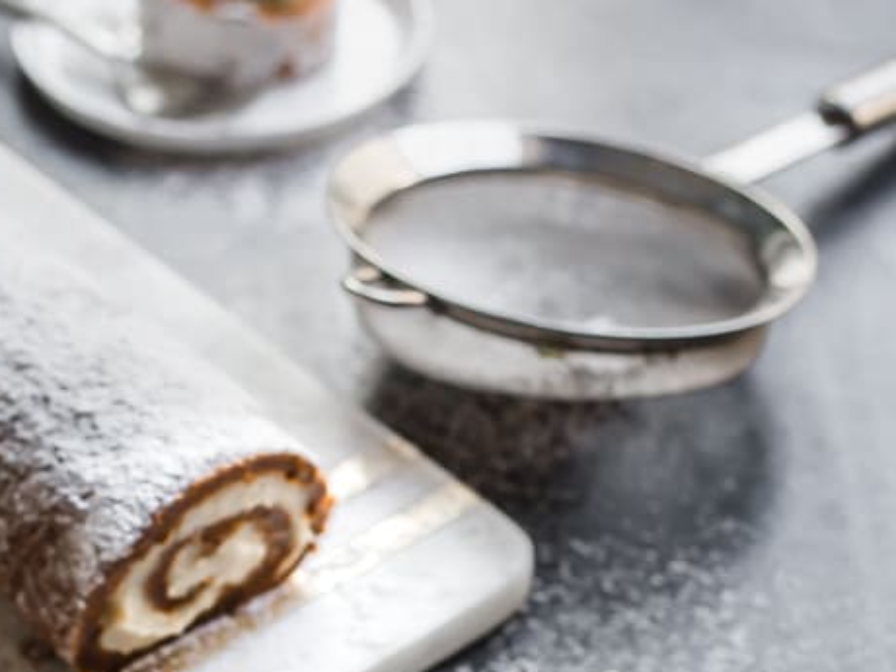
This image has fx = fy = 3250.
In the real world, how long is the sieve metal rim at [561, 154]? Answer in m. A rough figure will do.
0.2 meters
